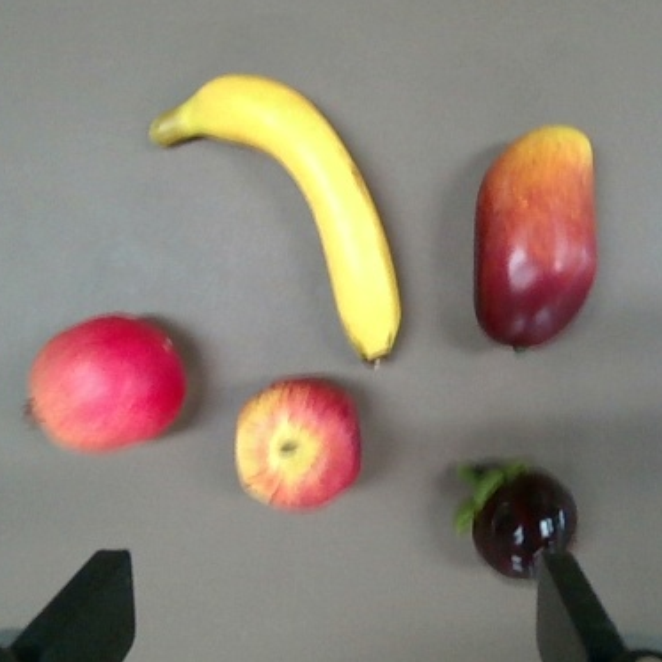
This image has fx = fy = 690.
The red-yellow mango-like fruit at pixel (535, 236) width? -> ~0.063m
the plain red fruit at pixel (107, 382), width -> ~0.081m
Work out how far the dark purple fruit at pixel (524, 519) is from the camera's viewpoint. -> ~0.362m
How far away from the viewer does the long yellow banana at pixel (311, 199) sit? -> ~0.375m
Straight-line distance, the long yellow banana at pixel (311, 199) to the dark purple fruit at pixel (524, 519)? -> ~0.205m
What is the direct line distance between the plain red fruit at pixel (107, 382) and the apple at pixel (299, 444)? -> ~0.103m
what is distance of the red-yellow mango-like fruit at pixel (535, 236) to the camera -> ~0.352m
